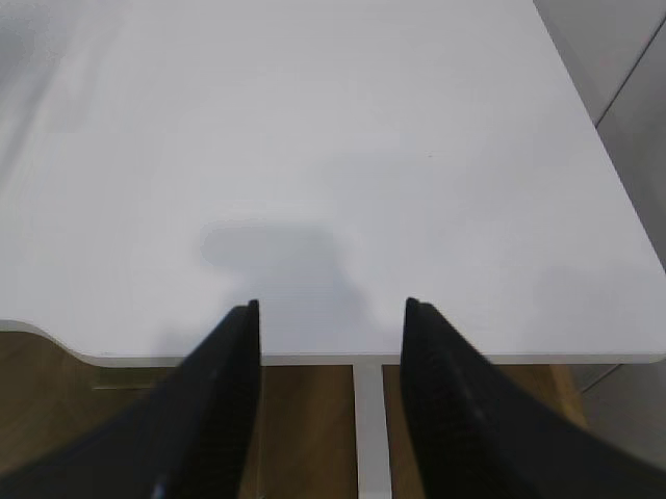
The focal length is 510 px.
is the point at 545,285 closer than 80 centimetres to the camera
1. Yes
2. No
1. Yes
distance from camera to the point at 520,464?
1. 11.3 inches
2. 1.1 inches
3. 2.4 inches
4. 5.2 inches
3. 2.4 inches
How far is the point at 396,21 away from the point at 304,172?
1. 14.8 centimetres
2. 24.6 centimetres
2. 24.6 centimetres
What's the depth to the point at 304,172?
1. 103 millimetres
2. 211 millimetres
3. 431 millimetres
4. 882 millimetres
3. 431 millimetres
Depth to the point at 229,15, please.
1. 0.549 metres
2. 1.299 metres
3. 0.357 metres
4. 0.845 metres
1. 0.549 metres
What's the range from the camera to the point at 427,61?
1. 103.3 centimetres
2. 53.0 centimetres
2. 53.0 centimetres
